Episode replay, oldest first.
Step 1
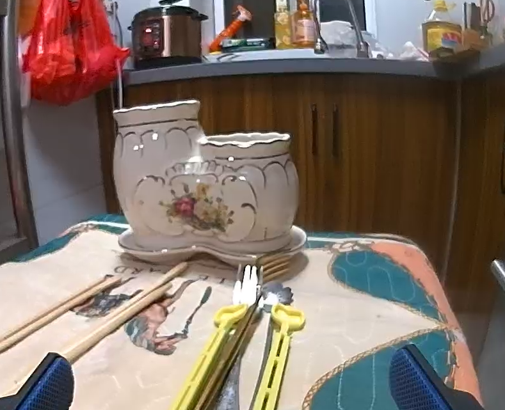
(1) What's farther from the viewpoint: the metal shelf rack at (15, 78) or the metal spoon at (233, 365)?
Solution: The metal shelf rack.
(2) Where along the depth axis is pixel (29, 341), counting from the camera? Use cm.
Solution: 23.0 centimetres.
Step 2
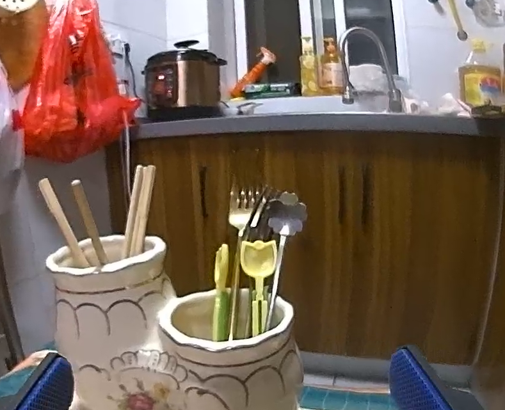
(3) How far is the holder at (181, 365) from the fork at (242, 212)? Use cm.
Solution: 12.5 centimetres.
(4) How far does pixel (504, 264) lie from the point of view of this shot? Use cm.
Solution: 82.1 centimetres.
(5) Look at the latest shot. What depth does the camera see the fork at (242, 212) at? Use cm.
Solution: 28.9 centimetres.
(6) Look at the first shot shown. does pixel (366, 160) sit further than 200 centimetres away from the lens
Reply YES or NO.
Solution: NO.
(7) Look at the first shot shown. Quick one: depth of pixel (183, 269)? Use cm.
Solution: 34.3 centimetres.
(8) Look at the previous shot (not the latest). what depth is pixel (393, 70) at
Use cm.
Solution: 102.5 centimetres.
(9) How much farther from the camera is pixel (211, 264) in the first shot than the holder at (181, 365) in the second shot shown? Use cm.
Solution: 17.0 centimetres.
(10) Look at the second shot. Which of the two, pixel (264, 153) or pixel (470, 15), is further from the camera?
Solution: Pixel (470, 15).
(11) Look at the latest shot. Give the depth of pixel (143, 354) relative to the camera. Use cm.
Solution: 21.5 centimetres.
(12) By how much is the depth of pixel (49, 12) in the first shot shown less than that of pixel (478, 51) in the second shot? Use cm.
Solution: 26.8 centimetres.
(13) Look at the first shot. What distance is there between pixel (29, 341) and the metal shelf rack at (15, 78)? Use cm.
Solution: 51.6 centimetres.
